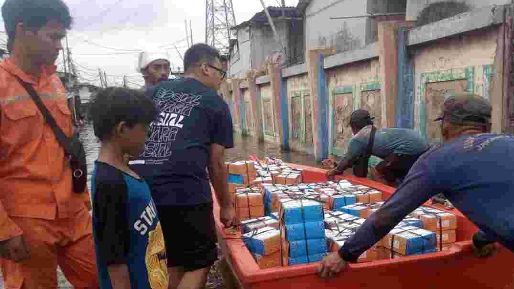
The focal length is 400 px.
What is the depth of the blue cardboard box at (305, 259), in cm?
246.3
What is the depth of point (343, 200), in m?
3.471
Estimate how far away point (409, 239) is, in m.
2.465
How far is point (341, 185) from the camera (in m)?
4.043
